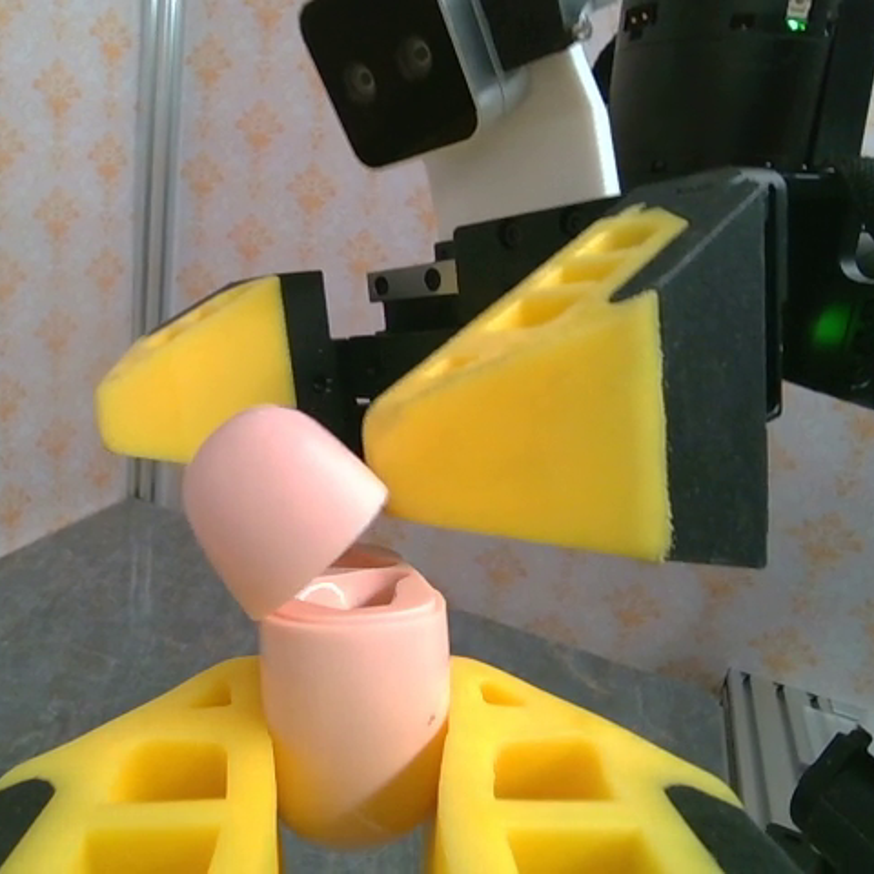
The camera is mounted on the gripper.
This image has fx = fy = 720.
length (the pink charging case seen at (279, 501)) (cm): 4.5
the pink charging case seen at (279, 501) breadth (cm): 1.8
